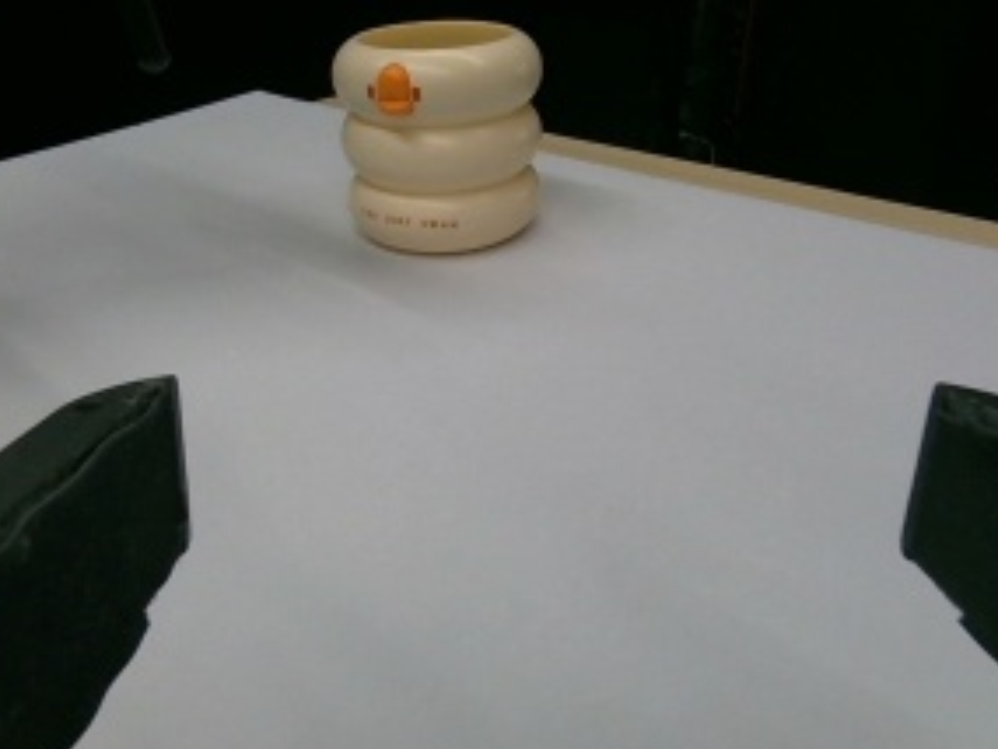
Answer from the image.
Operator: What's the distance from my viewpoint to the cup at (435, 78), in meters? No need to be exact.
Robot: Close to 0.34m.
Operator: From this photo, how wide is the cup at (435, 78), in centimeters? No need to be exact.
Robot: I'd say 10cm.
